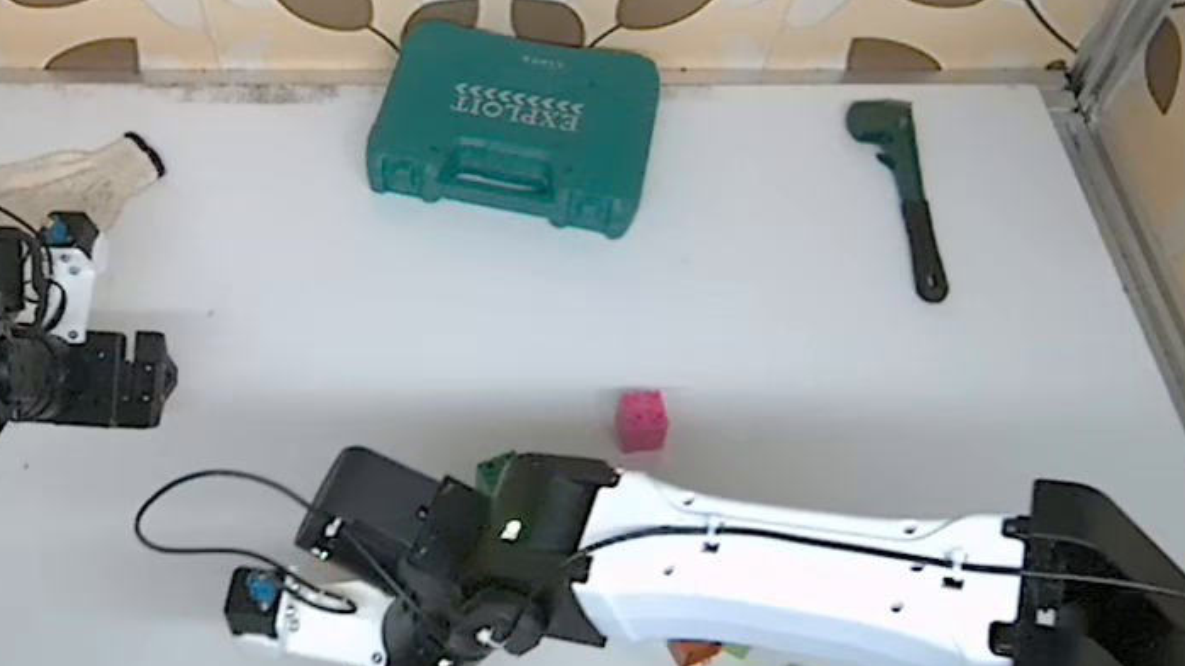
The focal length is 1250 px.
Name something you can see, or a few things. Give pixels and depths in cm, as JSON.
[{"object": "green plastic tool case", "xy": [527, 123], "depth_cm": 112.9}]
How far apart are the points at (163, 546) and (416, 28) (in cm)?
68.0
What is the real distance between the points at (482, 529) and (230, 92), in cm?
71.3
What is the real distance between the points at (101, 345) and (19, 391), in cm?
14.5
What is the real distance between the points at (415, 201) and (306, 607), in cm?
50.9
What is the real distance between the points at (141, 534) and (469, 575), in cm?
17.6
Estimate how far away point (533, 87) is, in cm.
116.4
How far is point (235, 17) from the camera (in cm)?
120.8
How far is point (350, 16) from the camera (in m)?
1.206
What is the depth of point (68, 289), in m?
0.868
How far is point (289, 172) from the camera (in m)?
1.145
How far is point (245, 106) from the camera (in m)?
1.216
